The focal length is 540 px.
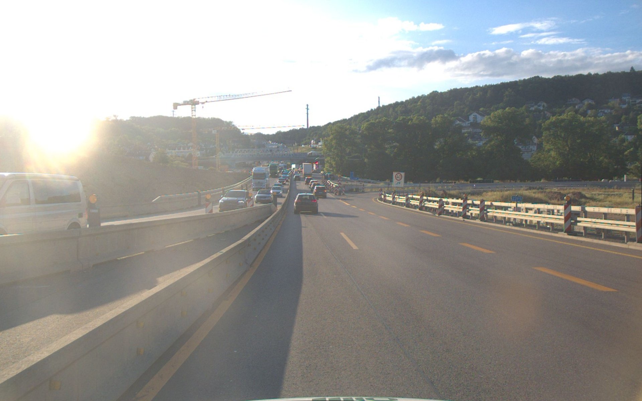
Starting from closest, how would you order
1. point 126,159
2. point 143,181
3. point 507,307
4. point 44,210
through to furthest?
1. point 507,307
2. point 44,210
3. point 143,181
4. point 126,159

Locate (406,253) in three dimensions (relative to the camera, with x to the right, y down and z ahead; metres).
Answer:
(2.17, 1.46, 14.67)

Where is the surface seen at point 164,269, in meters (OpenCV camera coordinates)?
(-3.41, 1.44, 11.35)

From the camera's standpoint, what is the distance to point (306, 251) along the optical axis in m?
15.1

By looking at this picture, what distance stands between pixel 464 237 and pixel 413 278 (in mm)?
10471

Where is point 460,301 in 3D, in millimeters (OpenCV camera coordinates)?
(2005, 1487, 8080)

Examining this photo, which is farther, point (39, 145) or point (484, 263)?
point (39, 145)

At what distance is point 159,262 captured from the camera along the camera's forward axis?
40.7 feet

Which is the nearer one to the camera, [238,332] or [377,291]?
[238,332]

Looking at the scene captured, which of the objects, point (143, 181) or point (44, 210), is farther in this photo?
point (143, 181)

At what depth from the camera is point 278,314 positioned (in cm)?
714

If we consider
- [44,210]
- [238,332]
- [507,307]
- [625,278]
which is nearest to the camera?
[238,332]

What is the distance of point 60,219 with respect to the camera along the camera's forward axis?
14.2 meters

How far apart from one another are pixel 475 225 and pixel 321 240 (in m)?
12.3

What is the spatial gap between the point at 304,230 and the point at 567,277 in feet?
45.5

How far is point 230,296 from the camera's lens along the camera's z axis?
27.4 feet

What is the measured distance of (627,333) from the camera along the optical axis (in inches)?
244

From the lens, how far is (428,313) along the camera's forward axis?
722 centimetres

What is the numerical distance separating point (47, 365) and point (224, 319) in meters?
3.86

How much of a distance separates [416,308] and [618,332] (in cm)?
250

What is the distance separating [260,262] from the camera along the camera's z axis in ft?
41.7

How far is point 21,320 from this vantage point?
6669 mm

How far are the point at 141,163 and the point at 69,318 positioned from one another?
69718 mm
